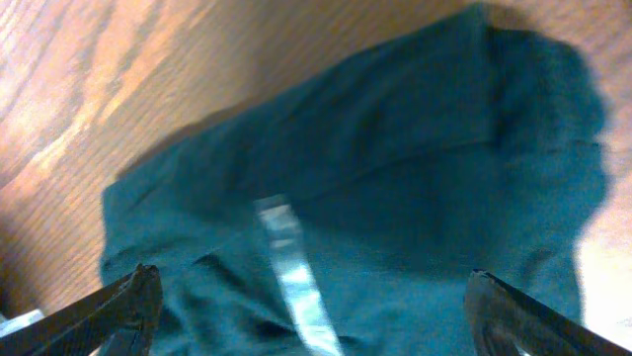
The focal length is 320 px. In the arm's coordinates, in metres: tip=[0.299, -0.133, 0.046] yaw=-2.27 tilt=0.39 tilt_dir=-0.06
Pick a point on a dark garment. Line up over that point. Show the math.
Dark garment: at (427, 153)
Spot straight below the gripper: (328, 265)
Error right in the image ~ 0.033 m
Error up in the image ~ 0.040 m
Image right, in the arm's axes = (cos(yaw), sin(yaw)) = (cos(-2.27), sin(-2.27)) = (-0.644, -0.765)
Image up, in the arm's axes = (-sin(yaw), cos(yaw)) = (0.765, -0.644)
Move = error right * image right + error up * image up = 0.033 * (-0.644, -0.765) + 0.040 * (0.765, -0.644) = (0.009, -0.051) m
Target = tip + move = (0.299, -0.133) + (0.009, -0.051) = (0.308, -0.184) m
Length of the move = sqrt(0.009**2 + (-0.051)**2) = 0.052 m
Lined up before moving (within 0.02 m)? 0.052 >= 0.02, so no
